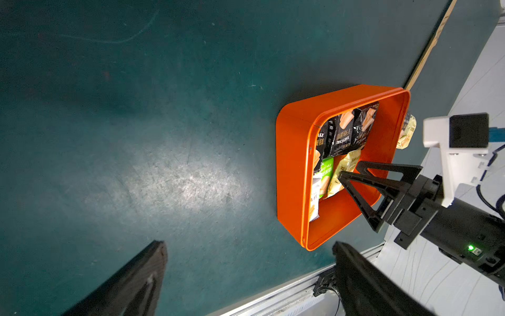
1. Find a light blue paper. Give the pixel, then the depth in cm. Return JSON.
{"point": null, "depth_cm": null}
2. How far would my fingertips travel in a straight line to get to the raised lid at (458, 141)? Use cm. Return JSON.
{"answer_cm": null}
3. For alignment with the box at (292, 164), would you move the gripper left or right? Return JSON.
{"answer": "right"}
